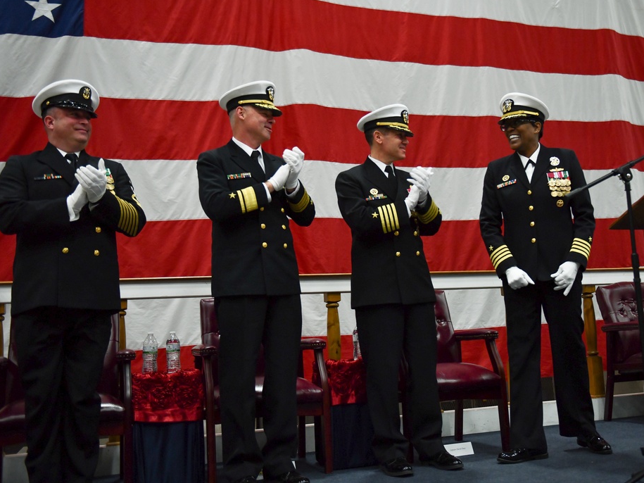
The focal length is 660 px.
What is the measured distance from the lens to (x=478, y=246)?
4.89 m

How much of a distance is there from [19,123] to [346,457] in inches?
113

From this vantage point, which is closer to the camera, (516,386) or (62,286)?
(62,286)

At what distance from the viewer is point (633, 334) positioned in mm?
4017

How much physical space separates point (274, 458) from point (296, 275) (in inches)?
29.3

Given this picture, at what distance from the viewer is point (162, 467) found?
108 inches

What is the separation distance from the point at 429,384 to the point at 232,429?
2.99ft

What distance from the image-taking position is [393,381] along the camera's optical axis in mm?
2904

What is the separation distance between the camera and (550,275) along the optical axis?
2.94 meters

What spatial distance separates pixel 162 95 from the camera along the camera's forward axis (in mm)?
4407

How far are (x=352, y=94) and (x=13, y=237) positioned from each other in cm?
248

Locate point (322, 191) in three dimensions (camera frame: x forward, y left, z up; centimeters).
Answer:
(458, 0, 35)

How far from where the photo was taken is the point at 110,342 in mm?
3116

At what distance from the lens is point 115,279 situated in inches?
96.9

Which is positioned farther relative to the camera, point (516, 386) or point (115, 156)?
point (115, 156)

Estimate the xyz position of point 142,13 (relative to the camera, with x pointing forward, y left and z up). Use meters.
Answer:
(4.44, 1.22, 1.55)

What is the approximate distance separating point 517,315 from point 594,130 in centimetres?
294

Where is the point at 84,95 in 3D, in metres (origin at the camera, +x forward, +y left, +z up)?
(2.54, 0.92, 0.56)

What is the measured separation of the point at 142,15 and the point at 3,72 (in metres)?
0.97

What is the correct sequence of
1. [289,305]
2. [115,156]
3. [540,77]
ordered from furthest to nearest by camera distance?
[540,77] > [115,156] > [289,305]

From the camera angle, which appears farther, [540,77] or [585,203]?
[540,77]

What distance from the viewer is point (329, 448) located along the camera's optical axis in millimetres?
2953

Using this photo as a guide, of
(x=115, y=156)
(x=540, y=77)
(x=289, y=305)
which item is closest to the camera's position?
(x=289, y=305)
